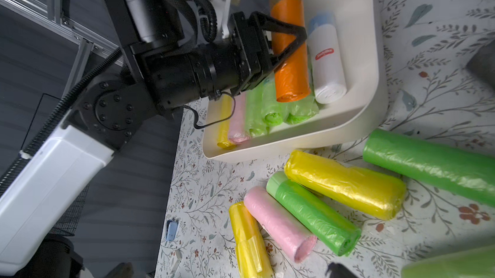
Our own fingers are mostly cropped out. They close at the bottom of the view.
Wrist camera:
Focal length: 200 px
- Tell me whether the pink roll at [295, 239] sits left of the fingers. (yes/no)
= No
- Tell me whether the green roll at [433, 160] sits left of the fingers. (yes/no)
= No
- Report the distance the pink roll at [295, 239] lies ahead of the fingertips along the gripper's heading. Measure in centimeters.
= 14.6
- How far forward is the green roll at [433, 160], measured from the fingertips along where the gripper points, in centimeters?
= 12.1
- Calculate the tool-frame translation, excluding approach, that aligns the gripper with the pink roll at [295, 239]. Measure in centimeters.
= 8.8 to the right and 13.2 down
